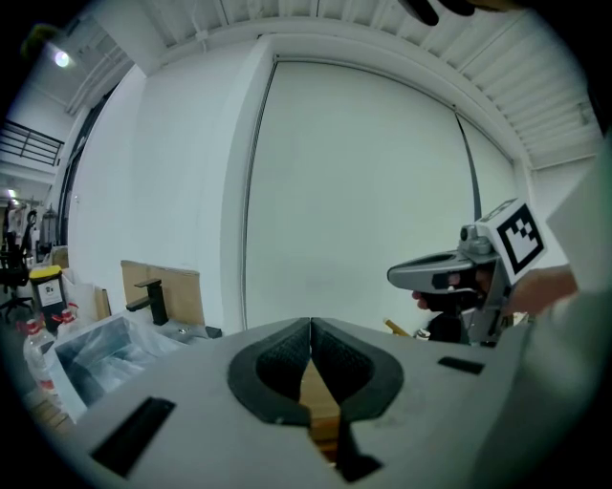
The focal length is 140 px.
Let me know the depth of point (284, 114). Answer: around 65.1 centimeters
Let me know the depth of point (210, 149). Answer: around 46.5 centimeters
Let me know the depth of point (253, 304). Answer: around 64.7 centimeters
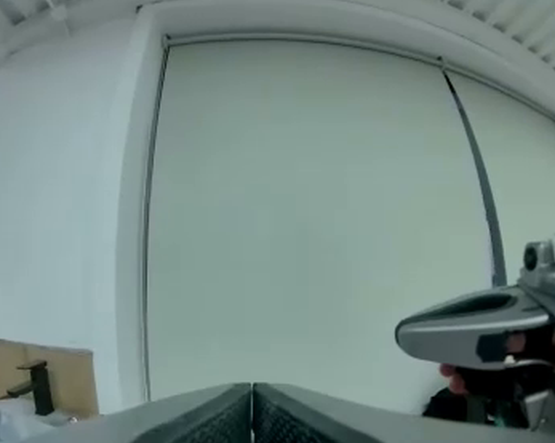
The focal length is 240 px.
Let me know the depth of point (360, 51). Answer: around 130.5 centimeters
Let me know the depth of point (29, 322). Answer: around 54.2 centimeters
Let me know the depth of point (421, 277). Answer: around 94.6 centimeters
